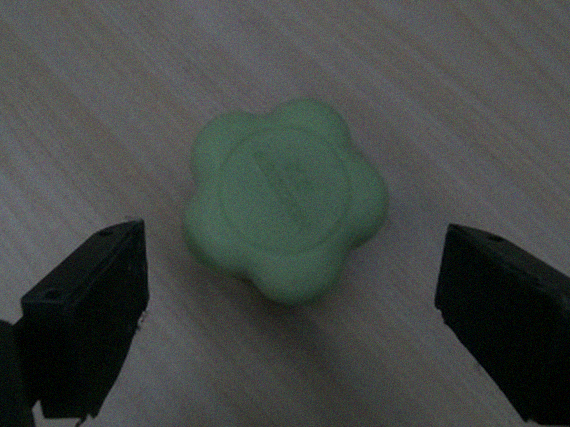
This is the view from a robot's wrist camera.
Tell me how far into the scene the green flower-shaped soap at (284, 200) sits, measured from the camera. 4.5in
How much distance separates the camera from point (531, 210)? 6.4in
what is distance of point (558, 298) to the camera 2.6in
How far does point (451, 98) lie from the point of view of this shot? 6.5in
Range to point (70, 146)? 5.7in
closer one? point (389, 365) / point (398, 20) Point (389, 365)
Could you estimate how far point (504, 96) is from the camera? 6.6in
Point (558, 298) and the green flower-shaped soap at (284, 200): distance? 2.7in
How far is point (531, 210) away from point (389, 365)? 3.3in
